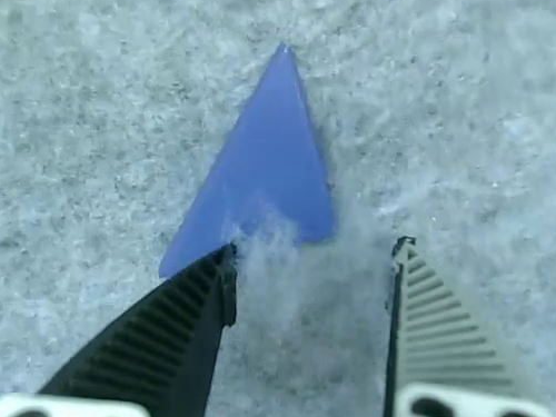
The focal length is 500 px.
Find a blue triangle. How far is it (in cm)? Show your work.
Pixel: (265, 174)
Endpoints: (217, 157), (336, 220)
Size in pixels = √((336 - 217)² + (220 - 157)²) = 135 px
Actual size ≈ 3.3 cm
Depth = focal length · actual size / size in pixels = 500 · 3.3 / 135 = 12.2 cm
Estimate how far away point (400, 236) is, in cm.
13.1
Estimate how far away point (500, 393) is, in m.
0.077
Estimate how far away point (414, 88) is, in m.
0.113
